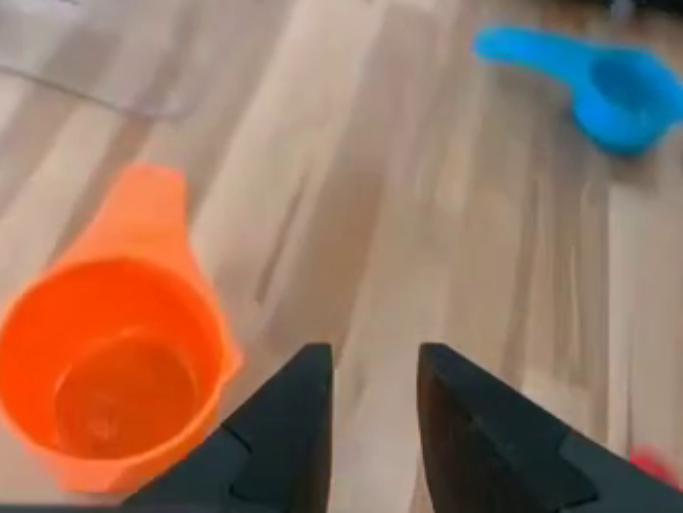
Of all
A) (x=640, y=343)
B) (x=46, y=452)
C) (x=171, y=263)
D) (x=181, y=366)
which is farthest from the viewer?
(x=640, y=343)

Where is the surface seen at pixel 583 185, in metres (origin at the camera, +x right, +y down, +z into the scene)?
(0.148, -0.043, 0.410)

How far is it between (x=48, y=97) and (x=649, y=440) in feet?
1.19

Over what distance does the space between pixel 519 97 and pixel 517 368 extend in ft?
0.66

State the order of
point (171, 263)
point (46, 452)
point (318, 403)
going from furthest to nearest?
point (171, 263)
point (46, 452)
point (318, 403)

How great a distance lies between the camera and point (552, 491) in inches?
2.45

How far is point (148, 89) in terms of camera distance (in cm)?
36.6

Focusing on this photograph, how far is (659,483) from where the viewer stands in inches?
2.55

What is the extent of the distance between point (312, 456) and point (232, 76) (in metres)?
0.36

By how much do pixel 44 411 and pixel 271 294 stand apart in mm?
115

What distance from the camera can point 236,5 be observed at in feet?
1.36

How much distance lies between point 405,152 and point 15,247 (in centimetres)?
21.8

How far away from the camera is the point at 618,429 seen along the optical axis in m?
0.32

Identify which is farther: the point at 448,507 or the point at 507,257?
the point at 507,257

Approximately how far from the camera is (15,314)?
0.24m

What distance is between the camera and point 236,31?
1.394ft

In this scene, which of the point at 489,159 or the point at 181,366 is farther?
the point at 489,159

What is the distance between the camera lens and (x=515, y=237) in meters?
0.38

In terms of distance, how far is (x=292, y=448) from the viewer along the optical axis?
0.226 ft

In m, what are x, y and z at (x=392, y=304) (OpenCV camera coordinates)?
(0.026, 0.024, 0.336)

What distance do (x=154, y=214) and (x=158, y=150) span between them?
9.5 cm

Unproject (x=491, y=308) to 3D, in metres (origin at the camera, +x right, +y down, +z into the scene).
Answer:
(0.077, 0.027, 0.346)

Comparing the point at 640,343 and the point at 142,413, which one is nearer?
the point at 142,413
